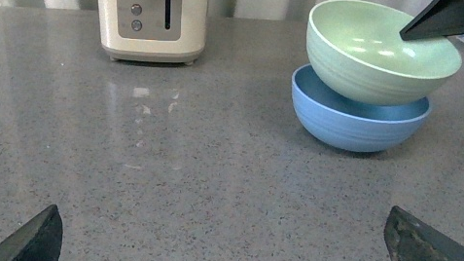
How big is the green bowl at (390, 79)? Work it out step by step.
Real size ≈ 13.0 cm
Opposite edges: (307, 39), (455, 71)
Apparent size = sqrt((455 - 307)^2 + (71 - 39)^2) = 151 px
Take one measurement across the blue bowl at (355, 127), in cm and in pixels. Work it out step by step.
Real size ≈ 11.2 cm
Opposite edges: (293, 97), (414, 132)
Apparent size = sqrt((414 - 293)^2 + (132 - 97)^2) = 126 px
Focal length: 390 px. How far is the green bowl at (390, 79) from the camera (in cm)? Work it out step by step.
Depth = focal length * real size / apparent size = 390 * 13.0 / 151 = 33.6 cm
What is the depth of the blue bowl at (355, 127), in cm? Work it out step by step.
Depth = focal length * real size / apparent size = 390 * 11.2 / 126 = 34.7 cm
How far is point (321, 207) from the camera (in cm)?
31.9
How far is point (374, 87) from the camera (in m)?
0.337
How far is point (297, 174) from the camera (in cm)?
35.7
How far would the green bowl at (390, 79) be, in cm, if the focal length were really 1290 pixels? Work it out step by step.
Depth = focal length * real size / apparent size = 1290 * 13.0 / 151 = 111.1 cm
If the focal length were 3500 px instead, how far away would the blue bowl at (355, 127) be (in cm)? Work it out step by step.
Depth = focal length * real size / apparent size = 3500 * 11.2 / 126 = 311.1 cm
